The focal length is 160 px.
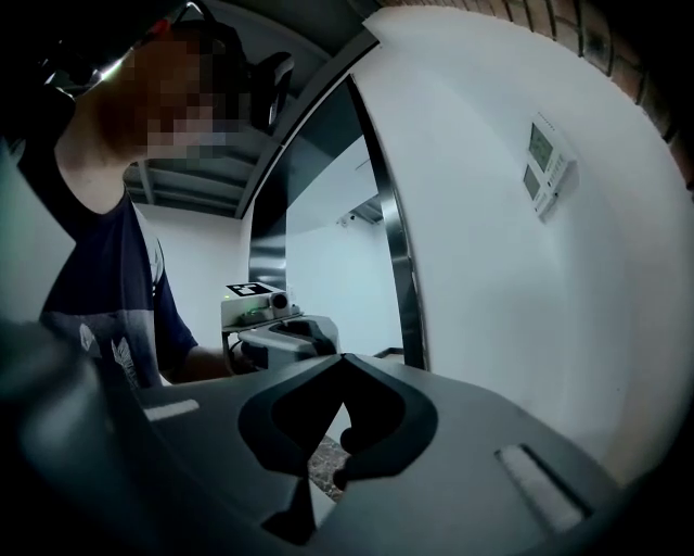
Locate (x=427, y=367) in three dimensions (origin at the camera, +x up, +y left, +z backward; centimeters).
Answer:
(-22.9, -20.2, -34.6)

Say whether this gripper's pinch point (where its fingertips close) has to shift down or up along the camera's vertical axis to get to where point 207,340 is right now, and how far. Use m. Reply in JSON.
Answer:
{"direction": "down", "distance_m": 0.882}

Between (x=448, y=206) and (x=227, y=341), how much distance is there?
0.486 metres

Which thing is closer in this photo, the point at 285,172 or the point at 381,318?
the point at 285,172

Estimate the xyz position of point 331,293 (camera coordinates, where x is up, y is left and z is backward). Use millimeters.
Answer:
(-324, 238, -2736)

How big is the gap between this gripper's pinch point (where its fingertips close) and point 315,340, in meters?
0.017

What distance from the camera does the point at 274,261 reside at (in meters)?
2.018

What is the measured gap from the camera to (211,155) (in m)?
1.316

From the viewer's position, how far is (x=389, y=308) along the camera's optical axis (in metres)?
3.586

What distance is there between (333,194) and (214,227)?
77.23 inches

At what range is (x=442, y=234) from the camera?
35.0 cm

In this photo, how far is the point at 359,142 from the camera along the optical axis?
4.312ft

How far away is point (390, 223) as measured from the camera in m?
0.435

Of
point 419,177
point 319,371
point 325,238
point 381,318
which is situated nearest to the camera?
point 319,371

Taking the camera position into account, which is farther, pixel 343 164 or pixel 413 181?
pixel 343 164

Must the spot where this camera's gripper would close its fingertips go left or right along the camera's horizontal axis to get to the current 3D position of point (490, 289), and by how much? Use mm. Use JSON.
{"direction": "right", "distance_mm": 303}

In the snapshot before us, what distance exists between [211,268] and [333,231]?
216.9 centimetres

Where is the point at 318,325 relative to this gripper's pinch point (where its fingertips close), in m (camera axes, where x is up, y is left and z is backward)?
(0.004, 0.019, -0.048)

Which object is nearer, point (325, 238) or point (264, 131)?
point (264, 131)

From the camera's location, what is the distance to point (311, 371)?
8.2cm

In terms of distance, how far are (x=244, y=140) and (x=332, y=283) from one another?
2.343 m

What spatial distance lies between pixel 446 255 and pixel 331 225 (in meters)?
2.922

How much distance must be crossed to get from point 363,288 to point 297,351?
10.619 ft

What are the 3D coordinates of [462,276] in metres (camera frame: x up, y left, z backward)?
(-0.004, -0.256, -0.315)

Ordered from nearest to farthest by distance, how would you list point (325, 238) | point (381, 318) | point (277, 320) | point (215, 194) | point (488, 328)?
point (277, 320) < point (488, 328) < point (215, 194) < point (325, 238) < point (381, 318)

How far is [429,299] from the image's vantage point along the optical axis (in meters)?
0.365

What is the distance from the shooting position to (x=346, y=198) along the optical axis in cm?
223.2
